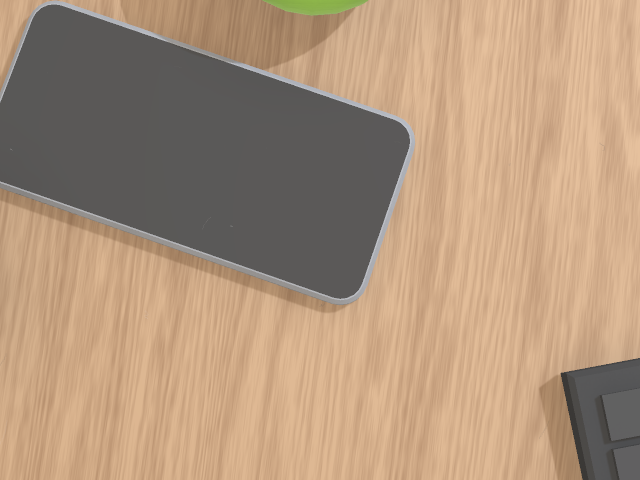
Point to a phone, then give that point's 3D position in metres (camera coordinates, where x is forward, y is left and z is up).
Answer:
(200, 152), at (0.410, 0.044, 0.032)

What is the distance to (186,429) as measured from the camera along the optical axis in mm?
408

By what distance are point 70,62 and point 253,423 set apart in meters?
0.148

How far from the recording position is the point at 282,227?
407 millimetres

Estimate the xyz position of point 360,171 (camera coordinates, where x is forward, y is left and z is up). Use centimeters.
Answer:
(40.9, -1.5, 2.5)

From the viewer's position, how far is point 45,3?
0.416m

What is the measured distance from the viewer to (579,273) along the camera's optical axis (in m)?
0.414

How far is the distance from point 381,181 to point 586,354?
9.8 cm

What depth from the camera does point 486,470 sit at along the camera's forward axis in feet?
1.333

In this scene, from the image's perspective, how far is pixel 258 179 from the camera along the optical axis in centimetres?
40.9

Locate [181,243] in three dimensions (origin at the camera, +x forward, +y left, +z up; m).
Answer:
(0.406, 0.050, -0.001)

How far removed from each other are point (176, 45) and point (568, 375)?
0.185 metres

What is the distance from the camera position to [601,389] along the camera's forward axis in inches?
15.57

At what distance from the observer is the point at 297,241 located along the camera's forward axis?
0.406 m

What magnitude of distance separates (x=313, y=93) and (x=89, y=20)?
8.7cm
